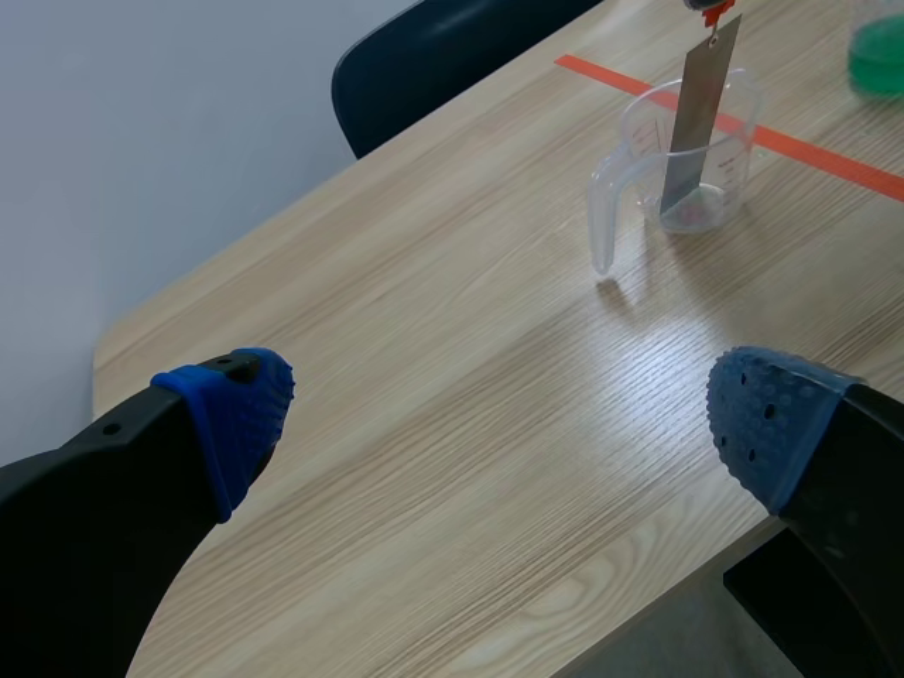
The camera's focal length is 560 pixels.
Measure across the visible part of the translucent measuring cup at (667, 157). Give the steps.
True size ~ 11.1 cm
Edges: (642, 94), (698, 232)
Apparent size = sqrt((698 - 642)**2 + (232 - 94)**2) = 149 px
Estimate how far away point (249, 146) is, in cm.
93.7
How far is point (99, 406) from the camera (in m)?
0.576
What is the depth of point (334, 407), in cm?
45.1
